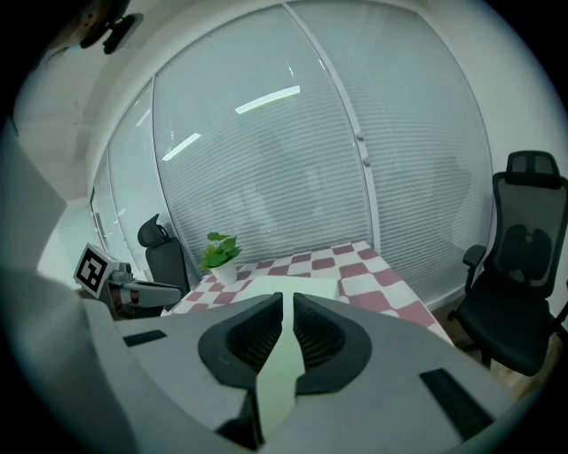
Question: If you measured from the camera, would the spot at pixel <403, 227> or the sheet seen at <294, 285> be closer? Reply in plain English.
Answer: Depth-wise, of the spot at pixel <403, 227> and the sheet seen at <294, 285>, the nearer is the sheet seen at <294, 285>.

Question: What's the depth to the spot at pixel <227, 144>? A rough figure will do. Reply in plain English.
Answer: The spot at pixel <227, 144> sits 560 mm from the camera.

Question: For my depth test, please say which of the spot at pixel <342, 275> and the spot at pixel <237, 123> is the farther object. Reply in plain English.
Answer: For the spot at pixel <342, 275> versus the spot at pixel <237, 123>, the deeper object is the spot at pixel <237, 123>.

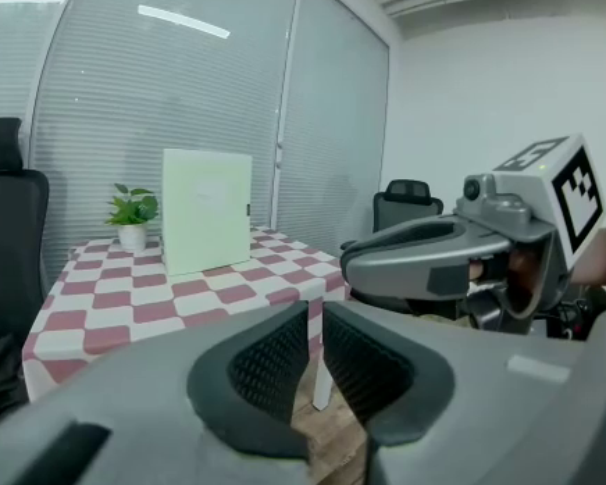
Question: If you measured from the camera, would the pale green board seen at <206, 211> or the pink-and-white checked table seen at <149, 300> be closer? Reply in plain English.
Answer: Depth-wise, of the pale green board seen at <206, 211> and the pink-and-white checked table seen at <149, 300>, the nearer is the pink-and-white checked table.

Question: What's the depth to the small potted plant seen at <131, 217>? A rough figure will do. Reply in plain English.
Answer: The small potted plant seen at <131, 217> sits 566 mm from the camera.

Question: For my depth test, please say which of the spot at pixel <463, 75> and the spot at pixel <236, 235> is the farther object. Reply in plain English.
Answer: For the spot at pixel <463, 75> versus the spot at pixel <236, 235>, the deeper object is the spot at pixel <463, 75>.

